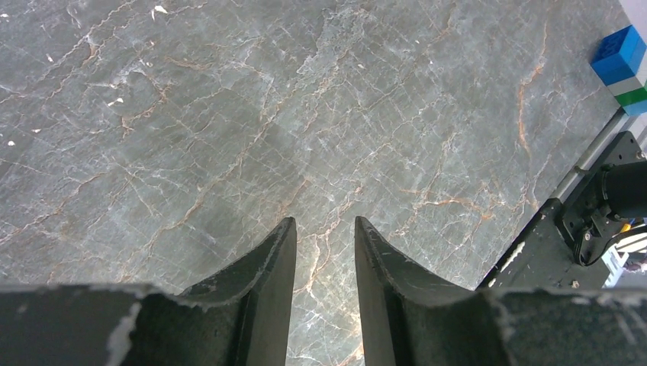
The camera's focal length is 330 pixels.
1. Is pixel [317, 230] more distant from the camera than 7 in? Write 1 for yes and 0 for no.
1
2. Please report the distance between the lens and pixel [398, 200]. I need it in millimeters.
About 282 mm.
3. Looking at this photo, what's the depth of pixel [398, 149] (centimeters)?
It's roughly 28.9 cm from the lens.
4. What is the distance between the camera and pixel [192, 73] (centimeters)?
23.1 cm, roughly.
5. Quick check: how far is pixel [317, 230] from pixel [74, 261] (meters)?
Around 0.152 m, point to point.
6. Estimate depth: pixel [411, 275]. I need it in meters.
Its depth is about 0.083 m.
